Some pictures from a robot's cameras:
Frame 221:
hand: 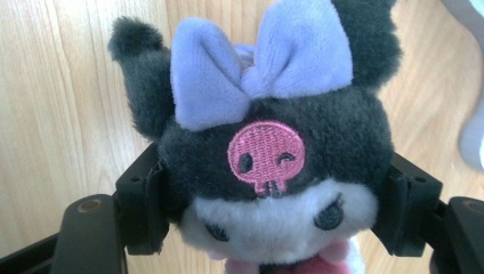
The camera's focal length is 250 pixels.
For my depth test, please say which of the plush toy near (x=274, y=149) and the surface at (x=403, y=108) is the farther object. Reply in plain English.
Of the pair the plush toy near (x=274, y=149) and the surface at (x=403, y=108), the one farther out is the surface at (x=403, y=108).
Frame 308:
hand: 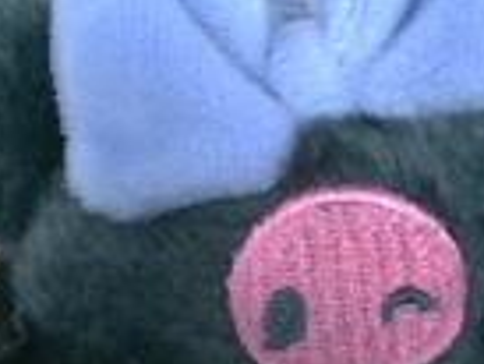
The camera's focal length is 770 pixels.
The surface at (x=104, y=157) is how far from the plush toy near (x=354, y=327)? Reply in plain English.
Measured in 3D, the distance from the plush toy near (x=354, y=327) to the surface at (x=104, y=157) is 1.0 in.
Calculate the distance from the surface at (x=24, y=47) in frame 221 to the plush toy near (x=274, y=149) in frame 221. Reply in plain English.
A straight line from the surface at (x=24, y=47) in frame 221 to the plush toy near (x=274, y=149) in frame 221 would be 7.1 in long.
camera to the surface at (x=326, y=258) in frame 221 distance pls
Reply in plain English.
The distance between the camera and the surface at (x=326, y=258) in frame 221 comes out to 2.8 in.
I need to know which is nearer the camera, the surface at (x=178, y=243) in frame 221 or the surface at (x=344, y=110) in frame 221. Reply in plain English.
Of the surface at (x=178, y=243) in frame 221 and the surface at (x=344, y=110) in frame 221, the shallower in depth is the surface at (x=344, y=110) in frame 221.
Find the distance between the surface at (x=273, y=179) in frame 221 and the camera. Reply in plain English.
The camera depth at the surface at (x=273, y=179) in frame 221 is 2.6 in.
